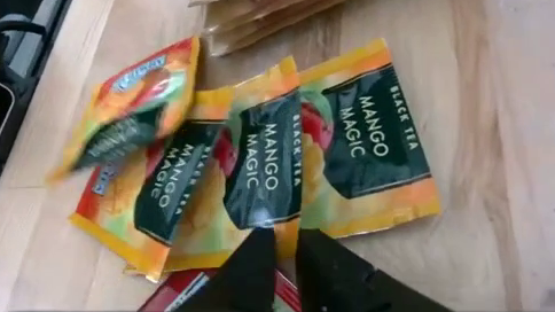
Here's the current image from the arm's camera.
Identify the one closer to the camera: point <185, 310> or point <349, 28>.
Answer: point <185, 310>
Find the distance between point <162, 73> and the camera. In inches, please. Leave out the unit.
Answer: 6.3
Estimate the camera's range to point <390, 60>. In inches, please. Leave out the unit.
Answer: 5.1
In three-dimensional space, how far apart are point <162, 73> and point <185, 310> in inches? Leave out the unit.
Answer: 4.8
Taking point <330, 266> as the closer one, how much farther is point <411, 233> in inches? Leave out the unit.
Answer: 1.1
